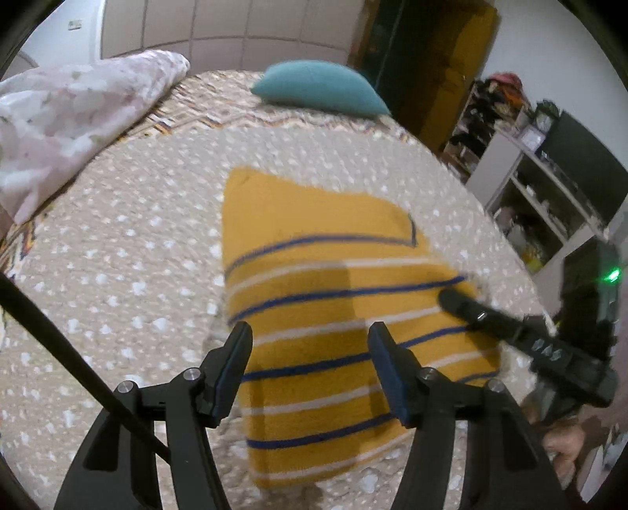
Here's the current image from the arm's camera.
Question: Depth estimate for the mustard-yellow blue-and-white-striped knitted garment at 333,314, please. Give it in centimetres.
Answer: 15.3

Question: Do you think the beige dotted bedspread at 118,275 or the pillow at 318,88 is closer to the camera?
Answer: beige dotted bedspread

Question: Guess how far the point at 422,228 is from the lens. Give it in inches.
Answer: 13.3

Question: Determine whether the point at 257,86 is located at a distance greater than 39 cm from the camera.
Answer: Yep

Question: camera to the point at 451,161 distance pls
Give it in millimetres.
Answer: 2001

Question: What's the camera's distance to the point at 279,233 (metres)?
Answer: 0.190

